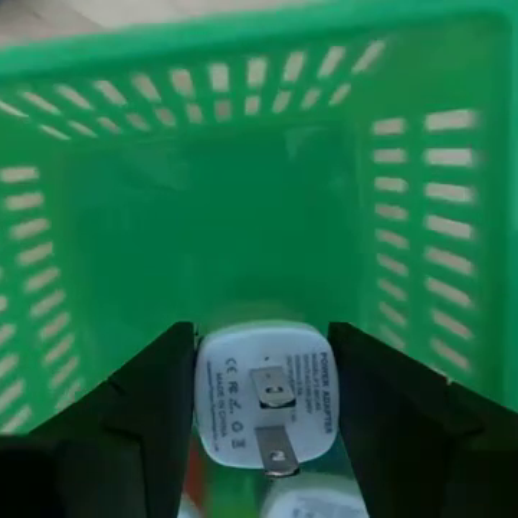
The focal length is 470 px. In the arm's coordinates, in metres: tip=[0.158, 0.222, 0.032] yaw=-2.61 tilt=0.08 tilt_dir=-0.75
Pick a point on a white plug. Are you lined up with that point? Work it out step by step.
White plug: pixel (265, 379)
Spot straight below the gripper: (261, 340)
Offset right in the image ≈ -0.001 m
Offset up in the image ≈ 0.001 m
Image right, in the arm's axes = (cos(yaw), sin(yaw)) = (cos(-2.61), sin(-2.61)) = (-0.862, -0.507)
Image up, in the arm's axes = (-sin(yaw), cos(yaw)) = (0.507, -0.862)
Move = offset right × image right + offset up × image up = -0.001 × (-0.862, -0.507) + 0.001 × (0.507, -0.862) = (0.001, 0.000) m
Target = tip + move = (0.158, 0.222) + (0.001, 0.000) = (0.159, 0.222) m
Distance to move = √(0.001² + 0.000²) = 0.001 m
Lined up (within 0.02 m)? 0.001 < 0.02, so yes
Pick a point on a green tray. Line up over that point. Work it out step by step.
Green tray: pixel (217, 171)
Spot straight below the gripper: (261, 340)
Offset right in the image ≈ -0.011 m
Offset up in the image ≈ 0.035 m
Image right, in the arm's axes = (cos(yaw), sin(yaw)) = (cos(-2.61), sin(-2.61)) = (-0.862, -0.507)
Image up, in the arm's axes = (-sin(yaw), cos(yaw)) = (0.507, -0.862)
Move = offset right × image right + offset up × image up = -0.011 × (-0.862, -0.507) + 0.035 × (0.507, -0.862) = (0.027, -0.025) m
Target = tip + move = (0.158, 0.222) + (0.027, -0.025) = (0.185, 0.197) m
Distance to move = √(0.027² + (-0.025)²) = 0.037 m
Lined up before the move (within 0.02 m)? 0.037 ≥ 0.02, so no
